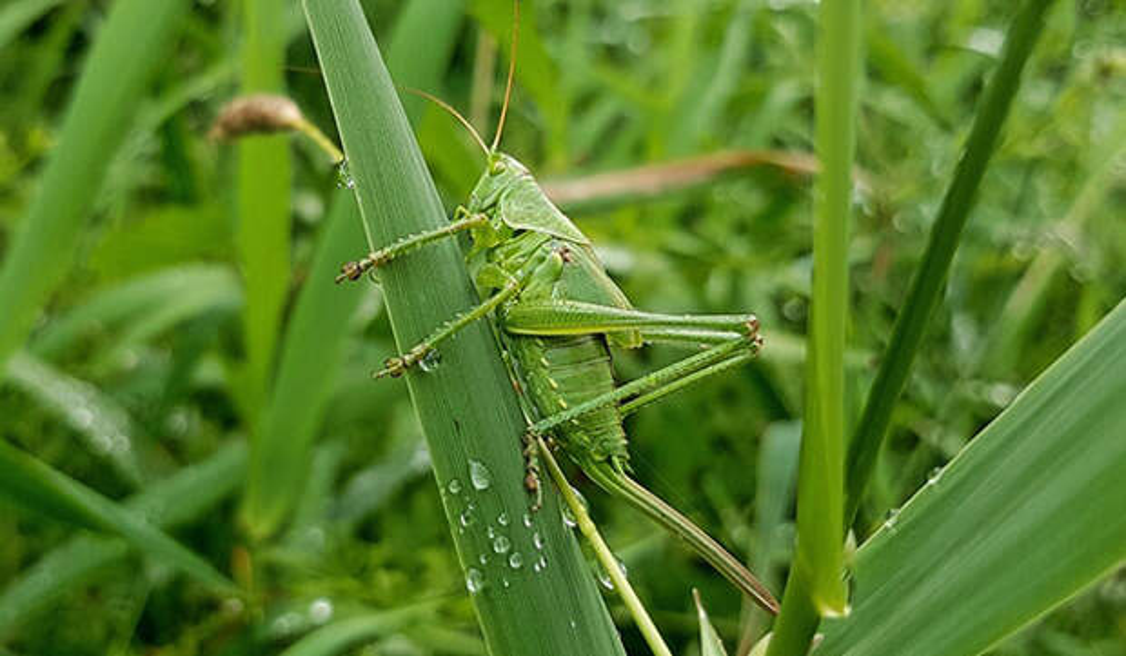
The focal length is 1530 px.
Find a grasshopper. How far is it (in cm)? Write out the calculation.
Position in the image: (571, 333)
Edges: (424, 93), (772, 611)
Apparent size = √((772 − 424)² + (611 − 93)²) = 624 px
Real size ≈ 5.2 cm
Depth = focal length × real size ÷ apparent size = 1530 × 5.2 ÷ 624 = 12.8 cm
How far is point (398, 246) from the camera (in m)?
0.111
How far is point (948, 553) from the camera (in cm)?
9.6
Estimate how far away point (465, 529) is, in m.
0.105
